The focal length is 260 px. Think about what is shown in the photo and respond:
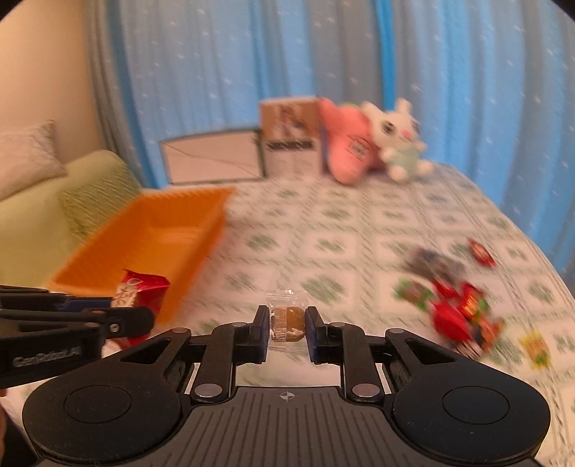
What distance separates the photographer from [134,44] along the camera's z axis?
0.88 metres

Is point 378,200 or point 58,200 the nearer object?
point 378,200

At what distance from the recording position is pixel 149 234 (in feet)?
1.50

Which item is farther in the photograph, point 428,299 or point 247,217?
point 247,217

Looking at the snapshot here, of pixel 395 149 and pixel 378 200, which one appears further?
pixel 395 149

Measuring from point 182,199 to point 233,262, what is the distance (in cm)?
17.1

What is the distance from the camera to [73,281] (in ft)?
0.95

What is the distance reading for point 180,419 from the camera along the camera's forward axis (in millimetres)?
46

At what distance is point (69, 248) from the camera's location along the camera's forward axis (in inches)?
40.03

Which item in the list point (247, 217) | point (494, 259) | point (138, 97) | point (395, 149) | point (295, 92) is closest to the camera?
point (494, 259)

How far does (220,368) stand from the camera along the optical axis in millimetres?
66

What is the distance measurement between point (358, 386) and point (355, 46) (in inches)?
31.49

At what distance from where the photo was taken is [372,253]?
34.8 cm

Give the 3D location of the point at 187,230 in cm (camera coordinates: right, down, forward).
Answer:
(-17.7, -3.3, 45.4)

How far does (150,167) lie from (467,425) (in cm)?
158.4

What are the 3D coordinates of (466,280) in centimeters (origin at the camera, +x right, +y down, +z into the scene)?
(22.6, 4.0, 28.1)

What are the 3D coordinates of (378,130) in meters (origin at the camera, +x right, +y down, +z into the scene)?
(0.195, -0.249, 0.507)

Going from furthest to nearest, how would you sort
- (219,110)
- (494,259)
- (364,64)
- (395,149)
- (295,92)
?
(219,110)
(295,92)
(364,64)
(395,149)
(494,259)

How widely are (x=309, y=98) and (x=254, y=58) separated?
452 millimetres

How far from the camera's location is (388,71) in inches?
23.30

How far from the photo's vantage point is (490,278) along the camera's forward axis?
0.903ft

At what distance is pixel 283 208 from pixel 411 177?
30.0cm

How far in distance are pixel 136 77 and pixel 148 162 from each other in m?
0.50
